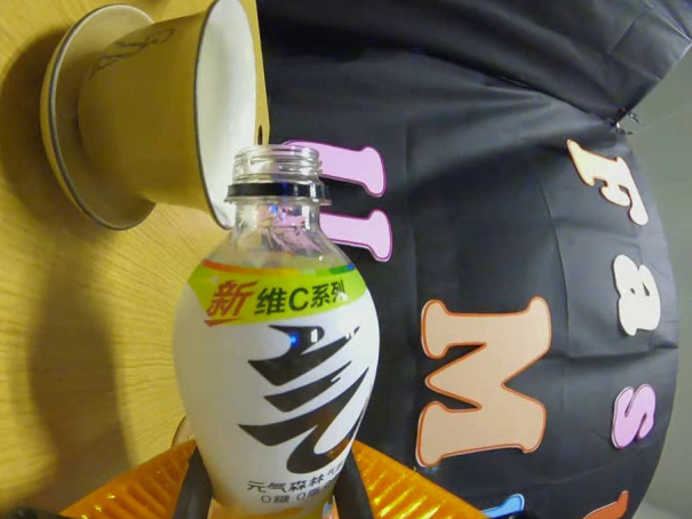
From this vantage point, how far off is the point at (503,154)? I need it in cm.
85 centimeters

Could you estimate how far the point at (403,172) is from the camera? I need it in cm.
82 centimeters

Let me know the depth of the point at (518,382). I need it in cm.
74 centimeters

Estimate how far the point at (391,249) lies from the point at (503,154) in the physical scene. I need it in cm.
43 centimeters

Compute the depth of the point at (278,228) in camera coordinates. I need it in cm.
10 centimeters

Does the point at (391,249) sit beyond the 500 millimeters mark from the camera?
yes

